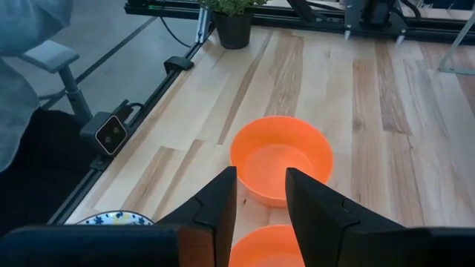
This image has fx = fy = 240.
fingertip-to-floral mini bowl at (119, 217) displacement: Left by 12.5 centimeters, down by 9.9 centimeters, forward by 9.2 centimeters
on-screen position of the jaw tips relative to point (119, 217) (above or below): Above
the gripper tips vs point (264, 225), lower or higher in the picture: Higher
